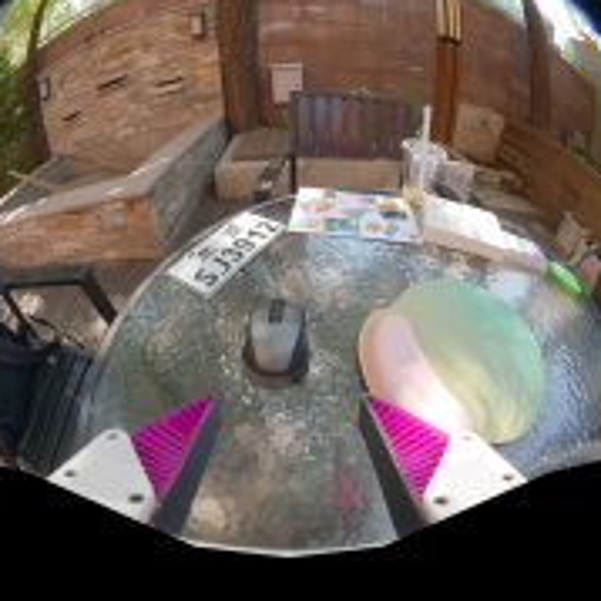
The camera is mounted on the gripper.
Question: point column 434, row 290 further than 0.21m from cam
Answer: yes

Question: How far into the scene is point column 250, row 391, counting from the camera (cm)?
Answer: 25.6cm

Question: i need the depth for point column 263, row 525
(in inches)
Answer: 6.7in

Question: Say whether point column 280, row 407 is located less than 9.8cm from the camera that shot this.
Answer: no

